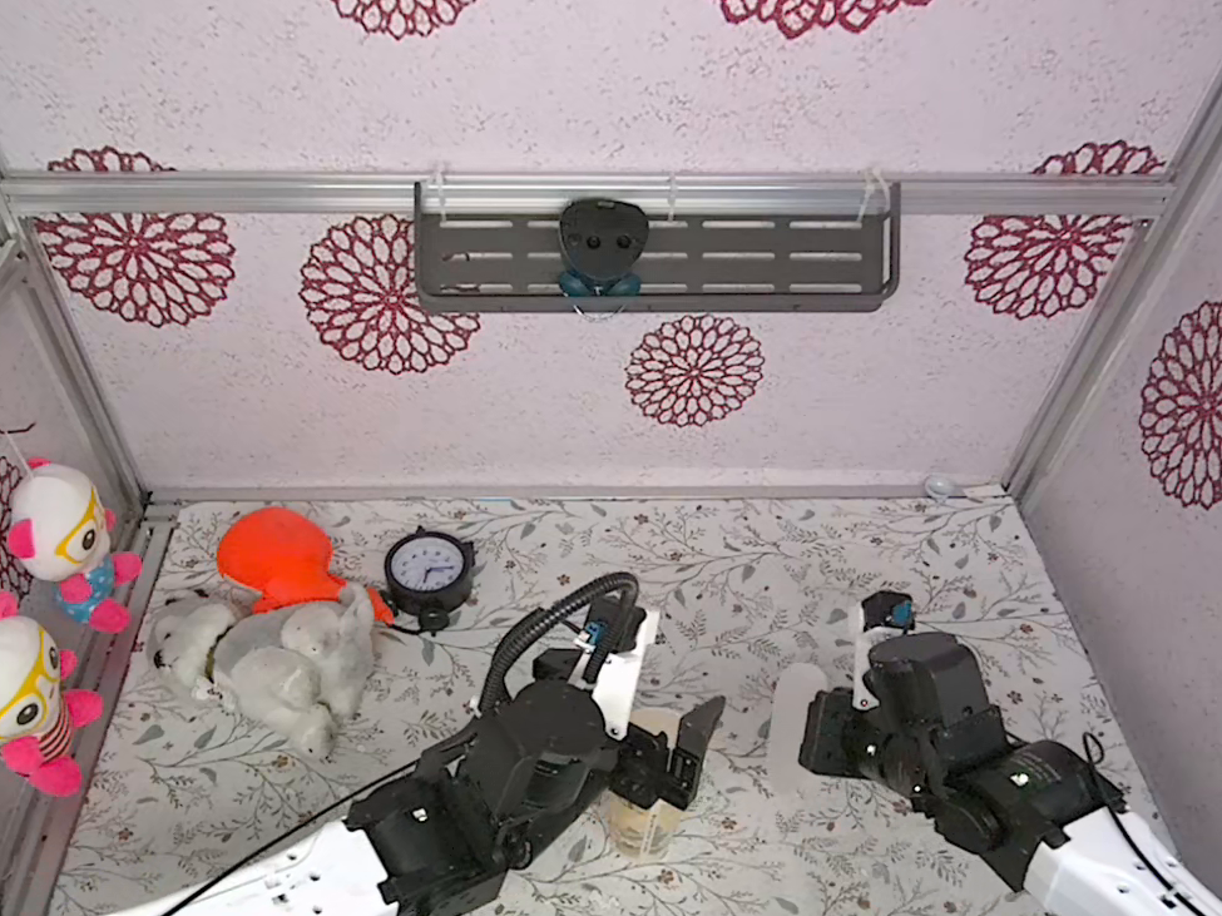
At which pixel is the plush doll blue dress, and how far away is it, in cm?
(60, 528), 94.7 cm
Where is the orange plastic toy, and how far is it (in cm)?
(283, 554), 108.1 cm
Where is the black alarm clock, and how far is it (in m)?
(430, 573), 1.118 m
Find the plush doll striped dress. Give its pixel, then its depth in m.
(0, 684), 0.816 m
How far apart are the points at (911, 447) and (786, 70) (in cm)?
54.6
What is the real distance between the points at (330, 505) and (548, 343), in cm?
35.9
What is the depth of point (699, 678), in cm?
106.0
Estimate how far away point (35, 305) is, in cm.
101.6
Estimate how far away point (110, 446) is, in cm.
119.0
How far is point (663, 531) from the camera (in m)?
1.21
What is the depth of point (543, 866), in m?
0.92
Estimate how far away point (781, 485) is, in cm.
128.0
